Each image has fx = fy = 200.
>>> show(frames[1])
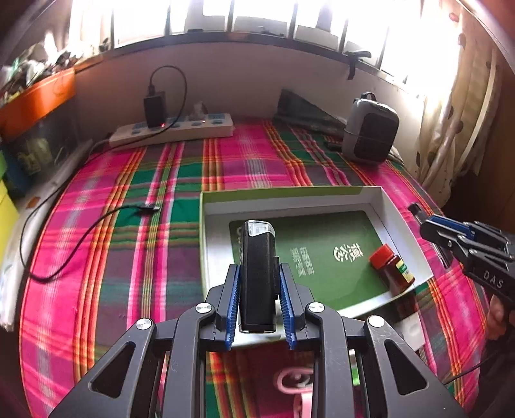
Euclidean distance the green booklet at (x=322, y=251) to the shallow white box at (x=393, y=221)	11.9 cm
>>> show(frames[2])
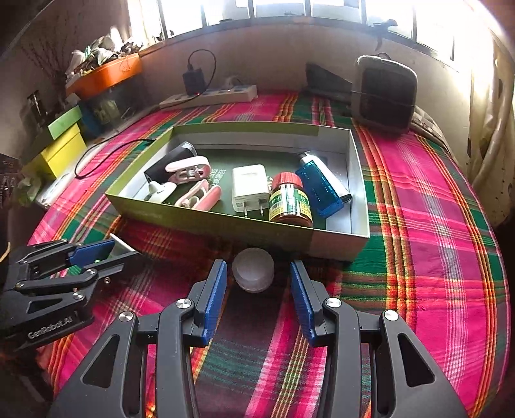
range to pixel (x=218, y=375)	9.3 cm
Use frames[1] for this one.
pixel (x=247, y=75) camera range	36.2 cm
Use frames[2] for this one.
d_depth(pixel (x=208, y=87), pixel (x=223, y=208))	29.2 cm
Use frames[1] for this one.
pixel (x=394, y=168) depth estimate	38.8 cm
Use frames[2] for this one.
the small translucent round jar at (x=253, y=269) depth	12.1 cm
